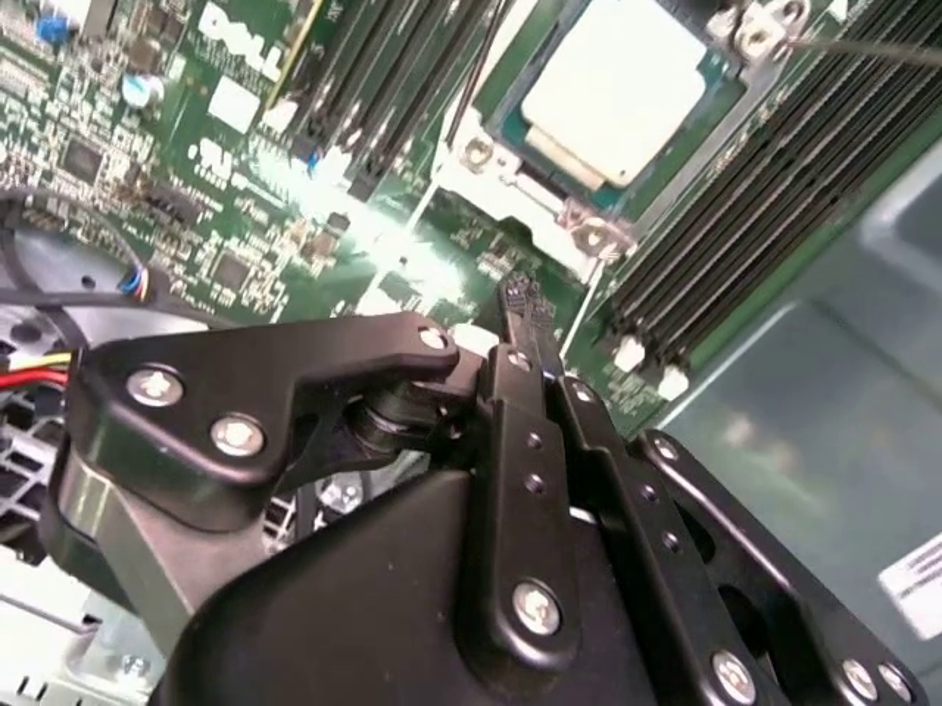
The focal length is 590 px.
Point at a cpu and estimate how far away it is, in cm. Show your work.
Location: (618, 88)
Edge pixels: (558, 48), (673, 133)
Apparent span = √((673 - 558)² + (133 - 48)²) = 143 px
Physical span ≈ 4.2 cm
Distance = focal length · physical span / apparent span = 590 · 4.2 / 143 = 17.3 cm
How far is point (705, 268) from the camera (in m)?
0.20
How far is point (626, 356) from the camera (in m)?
0.20
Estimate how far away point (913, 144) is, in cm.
17.8
